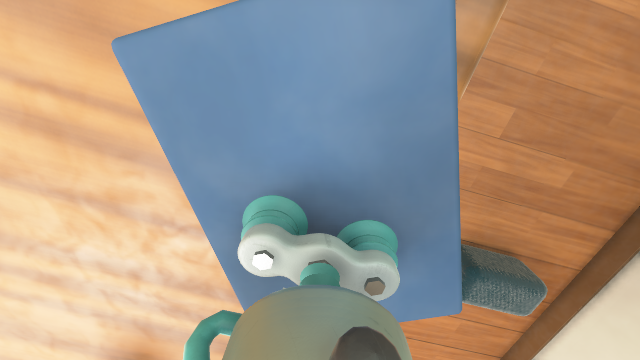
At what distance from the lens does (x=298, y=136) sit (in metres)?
0.106

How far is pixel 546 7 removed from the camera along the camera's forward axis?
31.76 inches

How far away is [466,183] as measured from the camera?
105.7 cm

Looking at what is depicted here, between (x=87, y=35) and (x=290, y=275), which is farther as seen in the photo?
(x=87, y=35)

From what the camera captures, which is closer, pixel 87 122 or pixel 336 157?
pixel 336 157

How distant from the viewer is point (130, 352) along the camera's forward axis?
0.920ft

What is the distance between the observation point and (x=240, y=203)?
0.119 metres

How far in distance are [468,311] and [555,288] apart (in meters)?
0.442

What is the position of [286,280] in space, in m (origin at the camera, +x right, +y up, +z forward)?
(-0.019, -0.056, 0.138)

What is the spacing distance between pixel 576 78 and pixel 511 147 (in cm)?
29.9

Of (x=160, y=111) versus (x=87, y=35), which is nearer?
(x=160, y=111)

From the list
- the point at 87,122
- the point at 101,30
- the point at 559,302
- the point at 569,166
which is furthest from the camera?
the point at 559,302

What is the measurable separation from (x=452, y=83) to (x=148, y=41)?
0.385ft

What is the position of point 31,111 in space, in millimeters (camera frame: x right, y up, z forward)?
(-205, 49, 176)

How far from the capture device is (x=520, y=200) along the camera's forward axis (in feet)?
3.556

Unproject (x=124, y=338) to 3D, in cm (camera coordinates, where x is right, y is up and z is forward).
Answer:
(-21.5, -17.4, 27.1)

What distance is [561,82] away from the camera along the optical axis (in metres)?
0.894

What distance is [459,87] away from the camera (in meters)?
0.166

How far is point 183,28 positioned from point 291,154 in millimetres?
61

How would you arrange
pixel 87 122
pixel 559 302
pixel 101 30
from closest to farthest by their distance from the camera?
pixel 101 30 → pixel 87 122 → pixel 559 302

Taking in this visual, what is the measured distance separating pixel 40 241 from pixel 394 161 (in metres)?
0.311

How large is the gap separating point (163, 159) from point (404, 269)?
18.5 centimetres

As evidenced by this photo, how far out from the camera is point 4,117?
0.583ft
